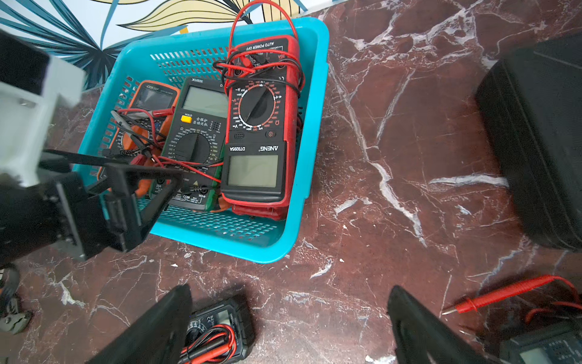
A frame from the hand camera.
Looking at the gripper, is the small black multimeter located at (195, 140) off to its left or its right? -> left
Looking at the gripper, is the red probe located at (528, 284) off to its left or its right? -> right
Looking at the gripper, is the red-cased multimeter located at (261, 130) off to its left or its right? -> left
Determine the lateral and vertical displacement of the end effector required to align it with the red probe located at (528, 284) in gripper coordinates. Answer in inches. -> right by 9.3in, down by 3.4in
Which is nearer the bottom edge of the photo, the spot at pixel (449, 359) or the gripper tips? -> the spot at pixel (449, 359)
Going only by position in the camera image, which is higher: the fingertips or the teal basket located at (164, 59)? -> the teal basket located at (164, 59)
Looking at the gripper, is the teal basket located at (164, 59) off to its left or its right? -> left
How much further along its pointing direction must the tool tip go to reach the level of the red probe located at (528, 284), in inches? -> approximately 3.0in
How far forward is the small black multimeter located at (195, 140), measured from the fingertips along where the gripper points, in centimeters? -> approximately 19.5cm
